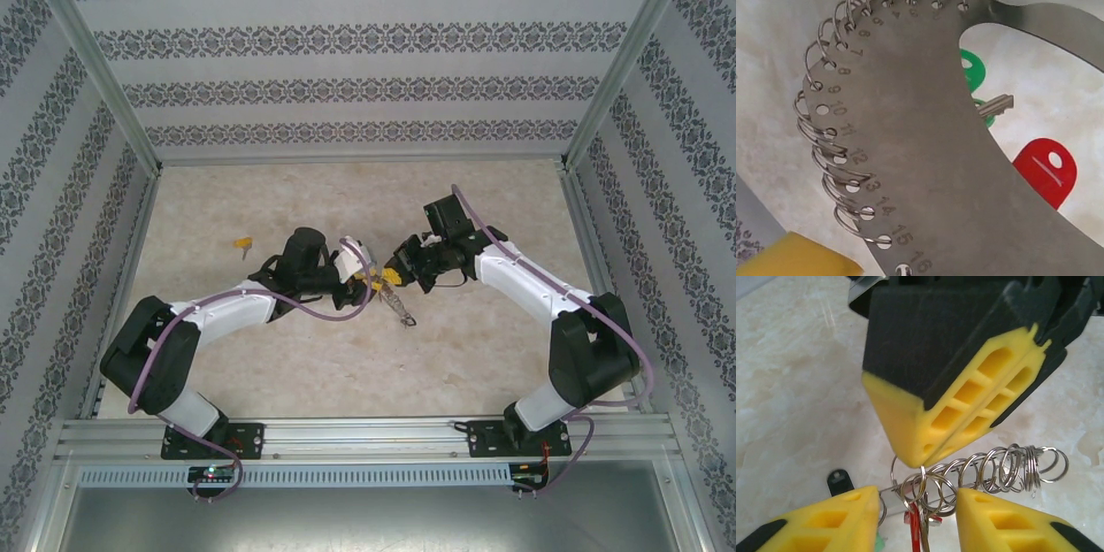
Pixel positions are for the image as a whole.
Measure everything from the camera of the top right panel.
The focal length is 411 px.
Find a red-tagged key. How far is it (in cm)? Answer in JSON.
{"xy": [1048, 170], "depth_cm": 21.6}
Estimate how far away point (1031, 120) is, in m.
0.208
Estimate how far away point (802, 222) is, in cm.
59.5
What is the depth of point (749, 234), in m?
0.721
